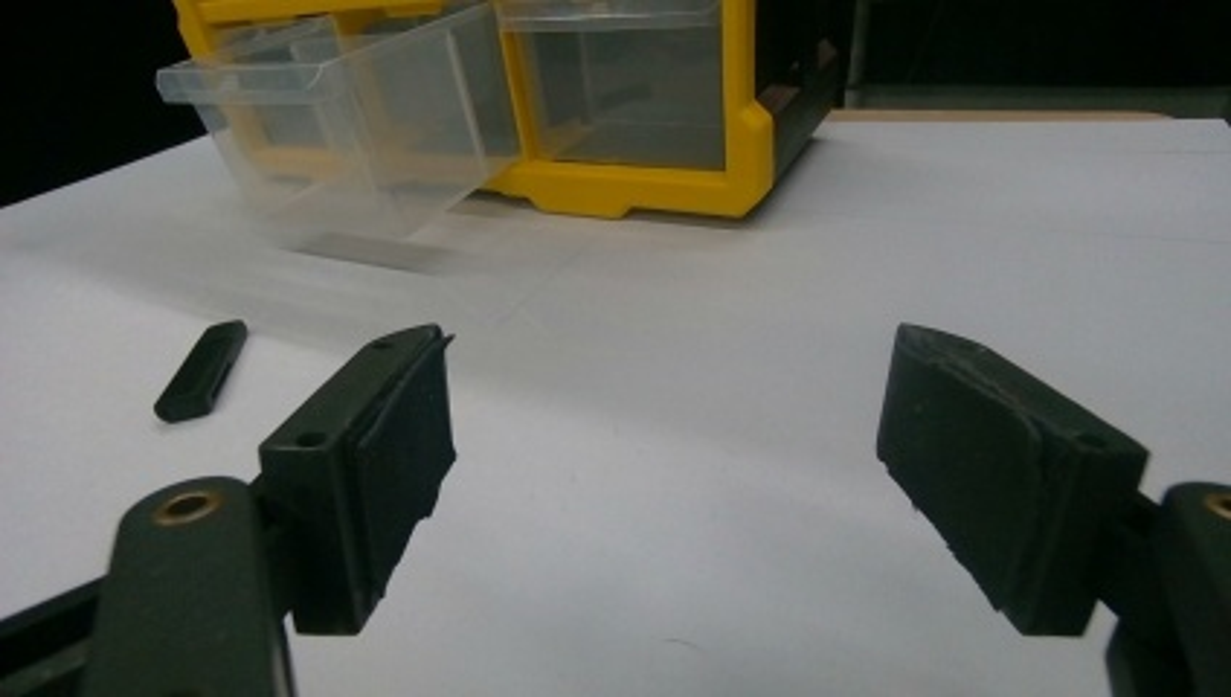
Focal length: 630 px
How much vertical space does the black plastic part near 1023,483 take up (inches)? 3.0 inches.
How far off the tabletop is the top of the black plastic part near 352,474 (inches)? 3.5 inches.
